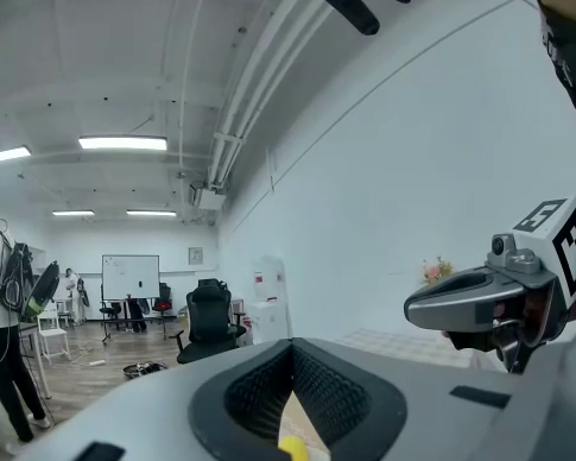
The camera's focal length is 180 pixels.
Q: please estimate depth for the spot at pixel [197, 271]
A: The spot at pixel [197, 271] sits about 4961 millimetres away.
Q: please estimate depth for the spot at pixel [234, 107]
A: The spot at pixel [234, 107] sits about 1612 millimetres away.
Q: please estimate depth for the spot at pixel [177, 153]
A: The spot at pixel [177, 153] sits about 2816 millimetres away.
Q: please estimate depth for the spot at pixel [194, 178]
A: The spot at pixel [194, 178] sits about 3717 millimetres away.
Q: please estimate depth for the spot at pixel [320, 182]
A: The spot at pixel [320, 182] sits about 1382 millimetres away.
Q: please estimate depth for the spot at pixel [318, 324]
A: The spot at pixel [318, 324] sits about 1262 millimetres away.
